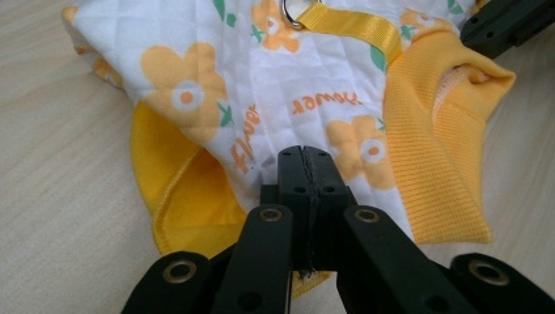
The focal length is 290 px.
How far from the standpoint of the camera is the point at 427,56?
112 mm

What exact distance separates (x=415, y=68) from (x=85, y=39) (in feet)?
0.368

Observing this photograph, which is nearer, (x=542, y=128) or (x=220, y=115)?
(x=220, y=115)

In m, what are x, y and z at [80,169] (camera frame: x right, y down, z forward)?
(-0.077, 0.005, 0.110)

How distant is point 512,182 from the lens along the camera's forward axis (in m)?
0.149

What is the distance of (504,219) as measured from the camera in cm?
13.9

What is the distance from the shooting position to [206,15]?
0.088 meters

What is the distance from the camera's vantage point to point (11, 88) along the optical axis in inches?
4.62

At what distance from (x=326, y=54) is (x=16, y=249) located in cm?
13.2

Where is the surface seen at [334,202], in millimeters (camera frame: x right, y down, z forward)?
(15, 12, 75)

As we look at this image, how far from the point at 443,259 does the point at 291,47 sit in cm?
10.3

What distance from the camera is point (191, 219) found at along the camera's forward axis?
0.302ft

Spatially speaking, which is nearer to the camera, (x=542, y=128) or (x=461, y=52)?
(x=461, y=52)

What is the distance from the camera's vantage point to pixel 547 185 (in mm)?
153

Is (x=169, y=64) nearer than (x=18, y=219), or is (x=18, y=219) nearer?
(x=169, y=64)

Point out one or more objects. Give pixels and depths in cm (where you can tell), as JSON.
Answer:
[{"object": "yellow webbing strap", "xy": [351, 25], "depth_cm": 11.7}, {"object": "metal ring", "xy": [292, 15]}]

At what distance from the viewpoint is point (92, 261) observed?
0.099 metres

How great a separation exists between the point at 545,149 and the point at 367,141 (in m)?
0.145
